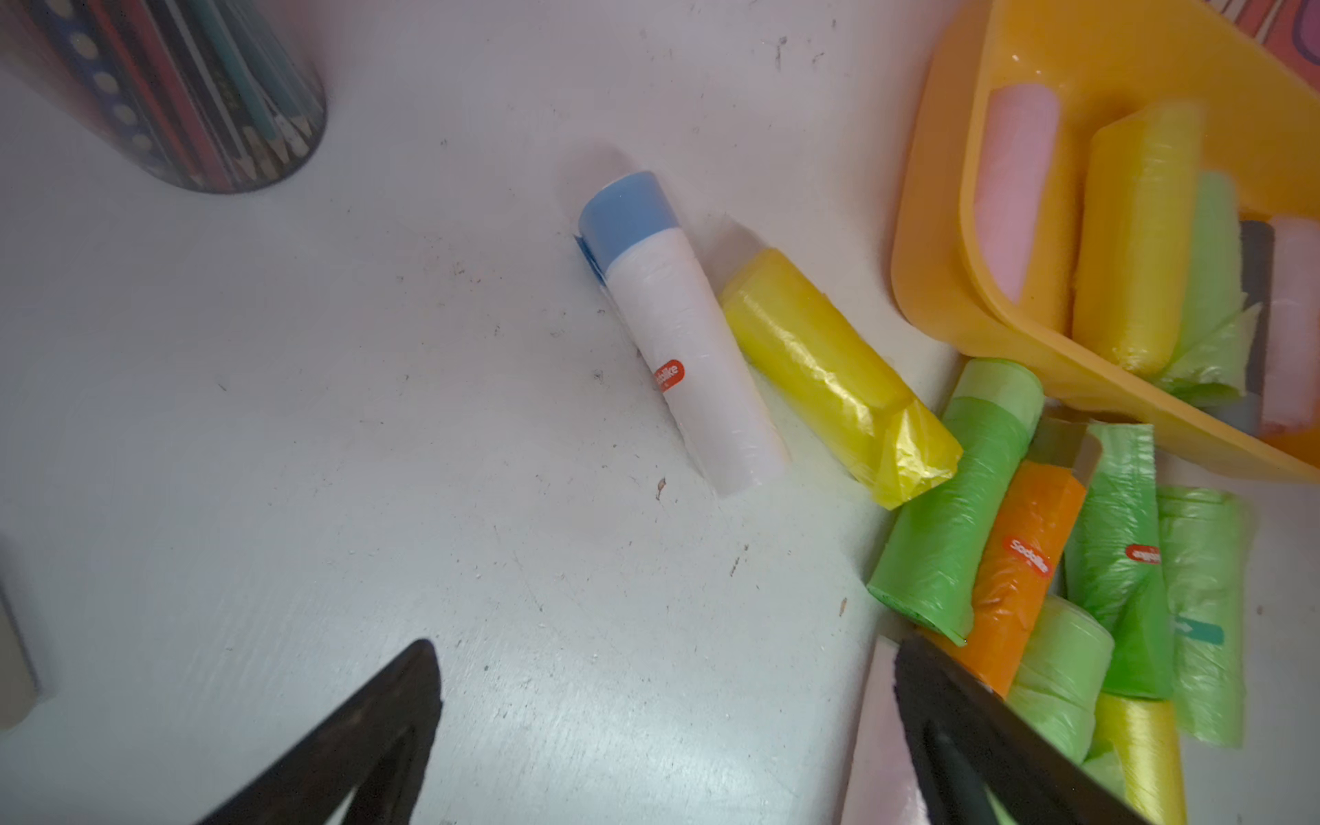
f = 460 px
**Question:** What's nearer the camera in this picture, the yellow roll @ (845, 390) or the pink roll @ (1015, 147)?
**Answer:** The yellow roll.

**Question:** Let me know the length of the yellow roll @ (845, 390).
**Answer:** Around 13.6 cm.

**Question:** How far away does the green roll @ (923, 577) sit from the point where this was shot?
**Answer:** Around 23.1 cm.

